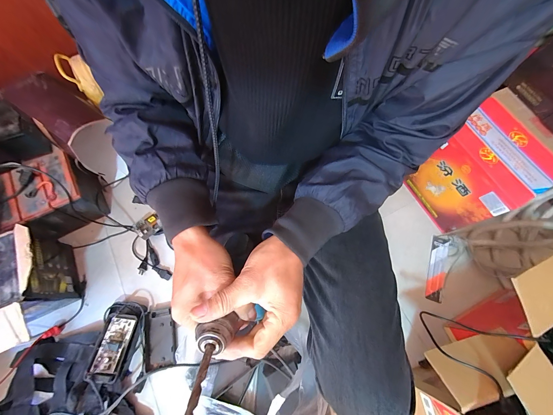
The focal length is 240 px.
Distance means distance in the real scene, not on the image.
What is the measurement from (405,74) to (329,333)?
0.31 m

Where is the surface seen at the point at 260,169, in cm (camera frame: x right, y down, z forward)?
(-2.6, -6.0, 37.9)

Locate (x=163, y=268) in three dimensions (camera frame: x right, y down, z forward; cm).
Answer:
(-38.3, 20.7, 80.5)

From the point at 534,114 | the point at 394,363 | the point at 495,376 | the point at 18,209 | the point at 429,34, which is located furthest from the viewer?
the point at 534,114

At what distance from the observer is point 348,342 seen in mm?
298

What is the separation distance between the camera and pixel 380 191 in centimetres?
31.2

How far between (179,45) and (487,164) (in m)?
0.84

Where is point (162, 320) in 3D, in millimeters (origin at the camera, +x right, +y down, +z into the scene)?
(-354, 351, 739)

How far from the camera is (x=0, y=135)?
32.54 inches

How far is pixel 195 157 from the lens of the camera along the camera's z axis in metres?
0.33

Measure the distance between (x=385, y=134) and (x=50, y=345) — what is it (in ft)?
3.24

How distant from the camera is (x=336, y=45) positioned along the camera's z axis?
14.4cm

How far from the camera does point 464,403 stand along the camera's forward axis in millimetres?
489

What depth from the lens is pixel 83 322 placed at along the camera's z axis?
738 mm

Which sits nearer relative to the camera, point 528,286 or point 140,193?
point 140,193

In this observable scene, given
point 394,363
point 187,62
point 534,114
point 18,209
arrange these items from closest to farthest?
point 187,62, point 394,363, point 18,209, point 534,114

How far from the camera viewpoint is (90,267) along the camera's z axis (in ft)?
2.58

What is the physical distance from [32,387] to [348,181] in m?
0.96

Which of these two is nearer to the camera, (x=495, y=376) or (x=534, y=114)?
(x=495, y=376)

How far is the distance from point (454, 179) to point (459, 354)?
0.51m

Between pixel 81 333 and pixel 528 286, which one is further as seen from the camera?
pixel 81 333

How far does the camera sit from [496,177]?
0.67 metres

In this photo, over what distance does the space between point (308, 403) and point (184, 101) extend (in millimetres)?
612
